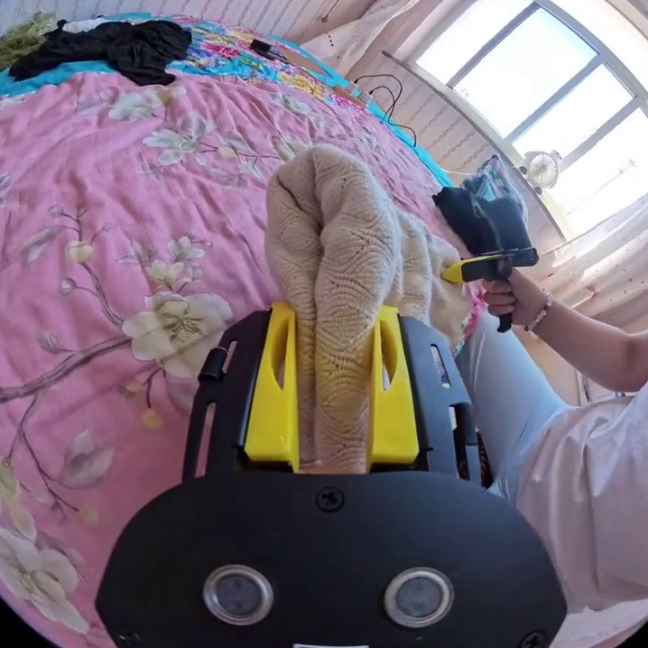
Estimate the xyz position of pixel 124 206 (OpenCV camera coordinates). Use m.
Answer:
(-0.193, -0.105, 0.182)

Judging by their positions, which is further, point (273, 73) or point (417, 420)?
point (273, 73)

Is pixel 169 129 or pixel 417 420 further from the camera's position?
pixel 169 129

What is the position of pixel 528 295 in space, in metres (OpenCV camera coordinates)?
(0.310, -0.036, 0.306)

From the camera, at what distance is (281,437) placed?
0.221ft

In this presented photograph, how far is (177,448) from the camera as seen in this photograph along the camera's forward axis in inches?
5.80

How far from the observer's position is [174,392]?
0.159 metres

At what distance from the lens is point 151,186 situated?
20.8 cm

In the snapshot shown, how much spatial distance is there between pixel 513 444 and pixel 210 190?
0.578 metres

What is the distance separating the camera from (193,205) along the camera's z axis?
23.1cm

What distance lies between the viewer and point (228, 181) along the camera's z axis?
0.907 feet

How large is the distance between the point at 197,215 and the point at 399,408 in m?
0.257

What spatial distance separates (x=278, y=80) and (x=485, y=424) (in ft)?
3.273

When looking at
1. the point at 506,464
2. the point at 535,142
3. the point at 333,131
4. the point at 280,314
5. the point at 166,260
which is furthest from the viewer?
the point at 535,142

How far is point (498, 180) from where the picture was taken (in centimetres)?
56.4

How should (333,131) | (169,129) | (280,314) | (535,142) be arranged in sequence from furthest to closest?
(535,142), (333,131), (169,129), (280,314)

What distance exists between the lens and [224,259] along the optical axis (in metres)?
0.224

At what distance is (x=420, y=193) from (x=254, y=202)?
522 millimetres

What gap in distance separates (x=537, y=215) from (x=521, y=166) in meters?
0.298

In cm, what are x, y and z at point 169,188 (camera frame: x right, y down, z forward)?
(-17.2, -14.2, 22.1)

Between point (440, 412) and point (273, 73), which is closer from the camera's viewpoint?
point (440, 412)

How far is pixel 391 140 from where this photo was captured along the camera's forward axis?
2.369ft
